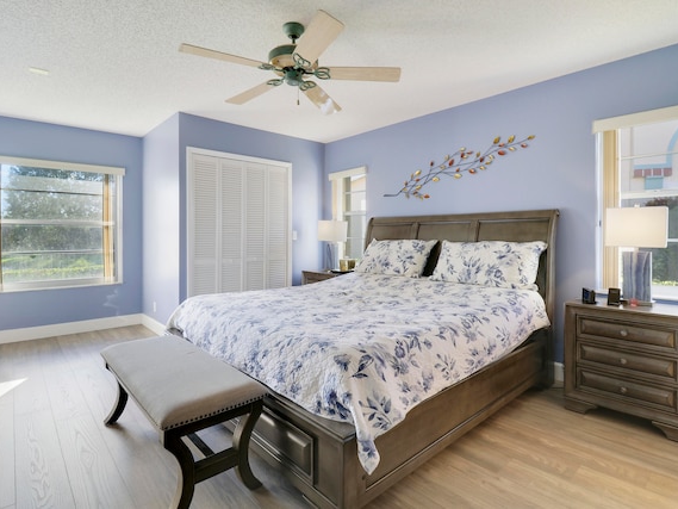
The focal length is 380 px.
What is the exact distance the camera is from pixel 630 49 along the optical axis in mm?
2741

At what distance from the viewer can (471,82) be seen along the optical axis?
10.9ft

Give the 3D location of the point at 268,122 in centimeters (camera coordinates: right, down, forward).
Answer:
(-84, -157, 446)

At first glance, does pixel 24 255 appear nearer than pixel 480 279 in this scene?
No

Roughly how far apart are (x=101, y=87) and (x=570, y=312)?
433 centimetres

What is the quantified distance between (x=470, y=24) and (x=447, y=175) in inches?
68.5

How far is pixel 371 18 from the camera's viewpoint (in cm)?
234

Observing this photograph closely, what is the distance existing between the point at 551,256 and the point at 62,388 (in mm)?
4118

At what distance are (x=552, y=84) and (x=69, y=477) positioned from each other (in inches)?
172

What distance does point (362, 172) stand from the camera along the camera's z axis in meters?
4.87

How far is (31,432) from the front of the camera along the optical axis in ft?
7.70

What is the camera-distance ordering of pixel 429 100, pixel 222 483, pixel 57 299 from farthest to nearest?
pixel 57 299, pixel 429 100, pixel 222 483

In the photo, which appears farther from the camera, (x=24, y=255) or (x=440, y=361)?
(x=24, y=255)

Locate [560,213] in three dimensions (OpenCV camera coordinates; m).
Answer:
(1.89, -0.34, 3.21)

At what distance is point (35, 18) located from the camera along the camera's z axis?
2335 mm

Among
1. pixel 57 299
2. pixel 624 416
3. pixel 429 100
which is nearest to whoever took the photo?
pixel 624 416

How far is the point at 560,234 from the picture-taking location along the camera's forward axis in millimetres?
3216

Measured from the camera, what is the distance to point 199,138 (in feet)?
13.9

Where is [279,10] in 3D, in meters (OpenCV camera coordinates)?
(-0.36, -1.46, 2.25)

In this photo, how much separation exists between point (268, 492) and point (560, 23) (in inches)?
126

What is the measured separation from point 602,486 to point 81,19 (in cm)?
394

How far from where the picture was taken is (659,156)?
2867mm

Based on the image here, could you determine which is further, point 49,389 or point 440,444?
point 49,389
